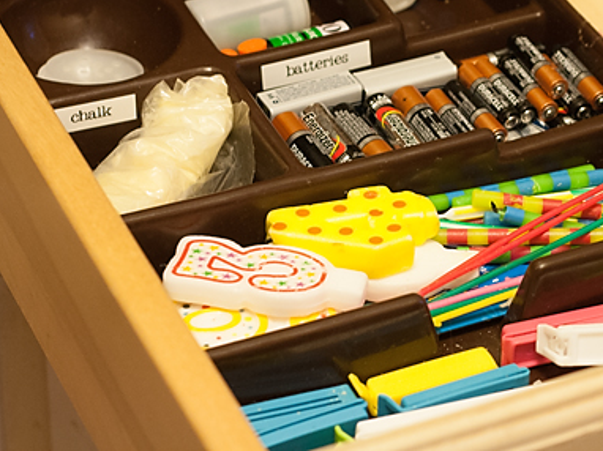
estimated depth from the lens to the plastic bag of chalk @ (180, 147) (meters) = 0.84
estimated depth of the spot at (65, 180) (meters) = 0.72
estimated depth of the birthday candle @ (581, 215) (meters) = 0.85
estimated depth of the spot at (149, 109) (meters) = 0.86
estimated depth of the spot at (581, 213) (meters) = 0.85
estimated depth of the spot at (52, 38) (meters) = 0.94
